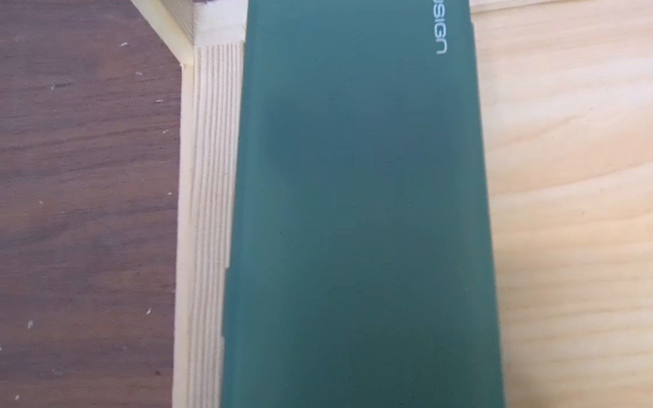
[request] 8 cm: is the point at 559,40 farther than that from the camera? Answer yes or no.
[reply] Yes.
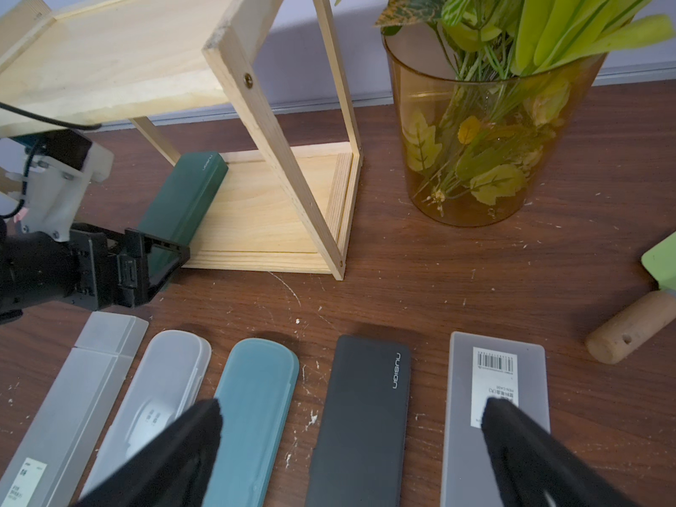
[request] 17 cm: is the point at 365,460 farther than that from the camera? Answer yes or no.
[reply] Yes.
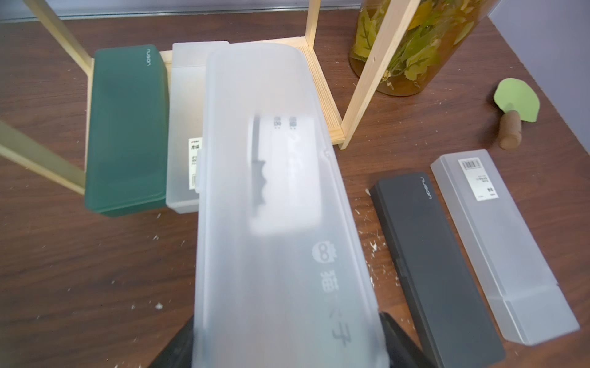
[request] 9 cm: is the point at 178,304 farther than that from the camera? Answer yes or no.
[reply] Yes.
